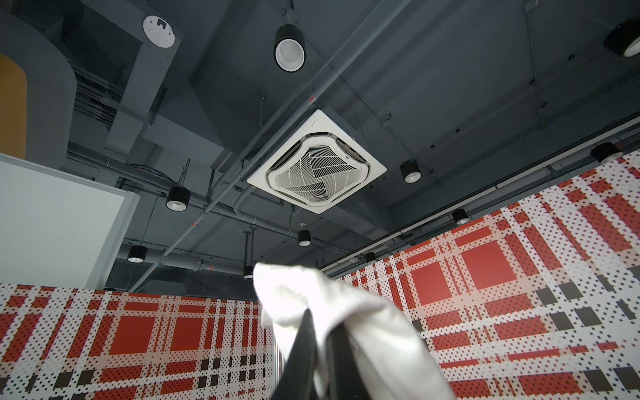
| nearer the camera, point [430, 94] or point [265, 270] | point [265, 270] |
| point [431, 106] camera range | 8.7 feet |
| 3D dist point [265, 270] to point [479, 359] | 1.6 feet |
